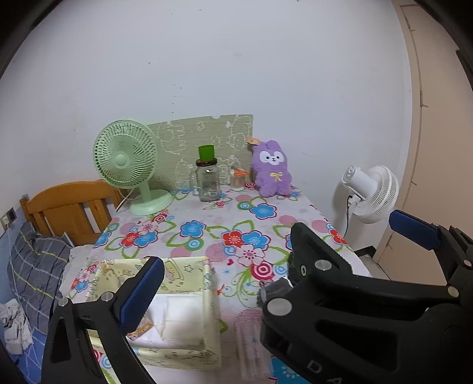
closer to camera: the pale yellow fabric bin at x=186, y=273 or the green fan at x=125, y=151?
The pale yellow fabric bin.

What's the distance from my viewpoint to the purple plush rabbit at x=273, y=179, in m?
Approximately 0.615 meters.

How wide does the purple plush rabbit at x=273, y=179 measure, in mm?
Approximately 119 millimeters.

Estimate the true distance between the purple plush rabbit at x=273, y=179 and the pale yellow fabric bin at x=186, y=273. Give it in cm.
Approximately 45.1 centimeters.

